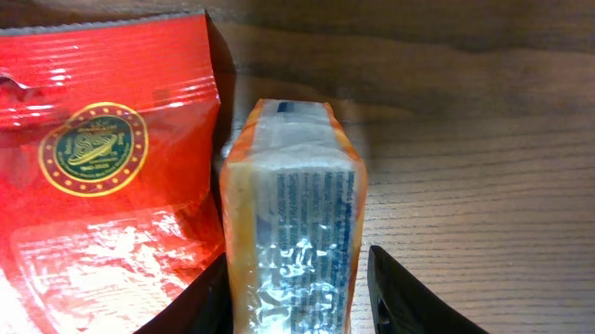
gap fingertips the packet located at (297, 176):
4.9 cm
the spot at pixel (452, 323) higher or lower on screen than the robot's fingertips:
lower
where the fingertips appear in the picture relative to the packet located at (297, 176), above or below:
below
